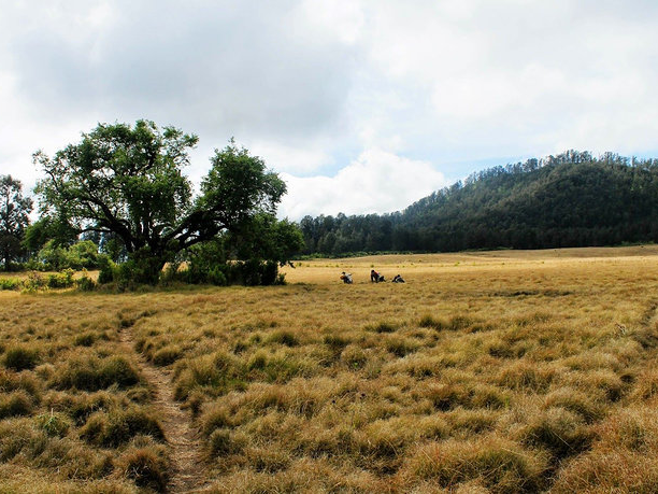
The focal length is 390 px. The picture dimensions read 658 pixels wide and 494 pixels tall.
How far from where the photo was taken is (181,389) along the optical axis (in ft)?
22.6

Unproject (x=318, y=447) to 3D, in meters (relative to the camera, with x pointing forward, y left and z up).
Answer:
(4.74, 0.13, -2.45)

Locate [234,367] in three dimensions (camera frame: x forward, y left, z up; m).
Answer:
(7.53, 1.84, -2.36)

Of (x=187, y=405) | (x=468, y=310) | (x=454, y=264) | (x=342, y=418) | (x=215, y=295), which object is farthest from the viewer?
(x=454, y=264)

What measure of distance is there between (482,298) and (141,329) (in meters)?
13.8

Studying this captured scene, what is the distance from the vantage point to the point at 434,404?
5.84 meters

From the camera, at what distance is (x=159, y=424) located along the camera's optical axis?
18.0 feet

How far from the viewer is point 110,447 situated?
492cm

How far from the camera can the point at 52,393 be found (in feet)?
20.8

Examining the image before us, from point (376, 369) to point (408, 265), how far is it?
67805 mm

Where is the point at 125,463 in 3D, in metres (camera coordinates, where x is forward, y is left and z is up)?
(4.45, 2.37, -2.51)

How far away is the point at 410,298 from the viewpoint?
17.9 meters

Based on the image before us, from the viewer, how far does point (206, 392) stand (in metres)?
6.66

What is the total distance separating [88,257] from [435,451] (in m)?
32.5

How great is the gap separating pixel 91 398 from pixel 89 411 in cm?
29

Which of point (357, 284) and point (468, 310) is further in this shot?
point (357, 284)

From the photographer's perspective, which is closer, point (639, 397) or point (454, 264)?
point (639, 397)

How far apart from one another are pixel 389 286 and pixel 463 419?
2004 centimetres

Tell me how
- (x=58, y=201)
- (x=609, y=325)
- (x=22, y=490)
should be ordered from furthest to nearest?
(x=58, y=201) > (x=609, y=325) > (x=22, y=490)

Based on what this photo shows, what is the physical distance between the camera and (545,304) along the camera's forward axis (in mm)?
14939

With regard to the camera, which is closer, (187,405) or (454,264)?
(187,405)

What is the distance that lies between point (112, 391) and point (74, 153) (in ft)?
87.5

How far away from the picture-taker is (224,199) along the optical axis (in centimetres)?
2807
